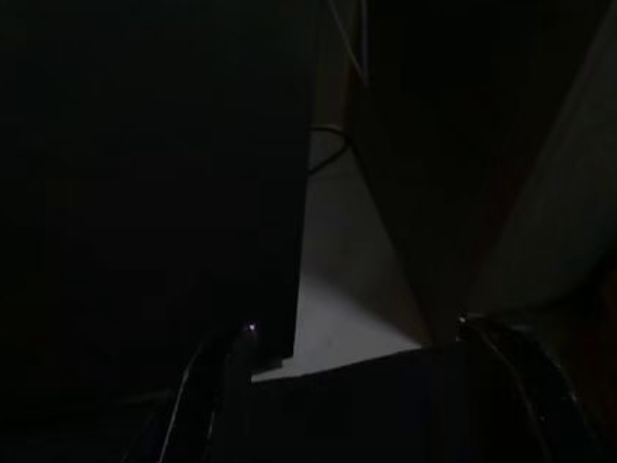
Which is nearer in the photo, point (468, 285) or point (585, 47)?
point (585, 47)

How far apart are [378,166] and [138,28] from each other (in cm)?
64.6

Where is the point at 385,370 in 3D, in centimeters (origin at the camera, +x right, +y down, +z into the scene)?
(10.5, 19.2, 80.1)

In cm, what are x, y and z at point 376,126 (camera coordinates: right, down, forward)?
(11.3, -17.2, 97.8)

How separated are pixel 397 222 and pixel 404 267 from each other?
0.07 m

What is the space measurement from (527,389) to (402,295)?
86.1 centimetres

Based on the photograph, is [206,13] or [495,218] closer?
[206,13]

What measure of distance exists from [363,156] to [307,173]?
549mm

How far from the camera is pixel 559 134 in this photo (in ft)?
1.80

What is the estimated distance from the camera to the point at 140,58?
420mm

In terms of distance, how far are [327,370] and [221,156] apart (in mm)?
397

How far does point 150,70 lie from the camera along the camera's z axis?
42.9 centimetres

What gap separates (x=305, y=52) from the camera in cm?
45.0

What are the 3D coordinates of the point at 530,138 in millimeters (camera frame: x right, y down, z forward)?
(217, -90, 577)

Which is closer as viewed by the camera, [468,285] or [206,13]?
[206,13]

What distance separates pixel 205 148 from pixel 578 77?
0.32m

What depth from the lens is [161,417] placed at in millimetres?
83

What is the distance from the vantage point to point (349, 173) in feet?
3.63

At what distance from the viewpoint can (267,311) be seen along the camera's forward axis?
762 mm

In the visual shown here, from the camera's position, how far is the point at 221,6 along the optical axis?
0.40 meters

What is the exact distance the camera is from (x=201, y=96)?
0.46m
